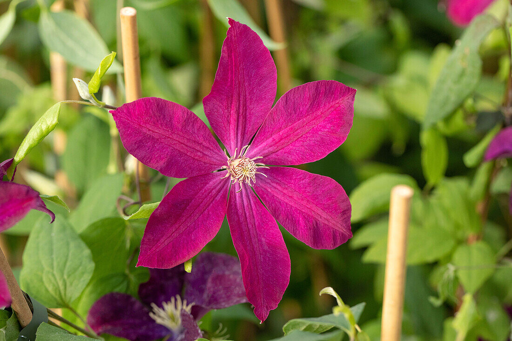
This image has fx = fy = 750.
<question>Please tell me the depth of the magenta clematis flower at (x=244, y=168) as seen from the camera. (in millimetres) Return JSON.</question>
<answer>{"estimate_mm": 357}</answer>
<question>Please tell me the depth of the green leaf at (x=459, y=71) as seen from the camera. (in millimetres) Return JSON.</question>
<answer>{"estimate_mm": 450}</answer>
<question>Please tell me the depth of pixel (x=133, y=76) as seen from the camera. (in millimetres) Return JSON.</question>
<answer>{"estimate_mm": 377}</answer>
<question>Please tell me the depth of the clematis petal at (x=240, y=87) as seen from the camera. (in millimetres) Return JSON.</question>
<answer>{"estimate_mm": 342}</answer>
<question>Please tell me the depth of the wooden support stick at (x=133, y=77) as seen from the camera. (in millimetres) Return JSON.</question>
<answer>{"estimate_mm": 377}</answer>
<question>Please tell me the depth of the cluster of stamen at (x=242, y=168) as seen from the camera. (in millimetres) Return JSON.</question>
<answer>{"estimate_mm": 357}</answer>
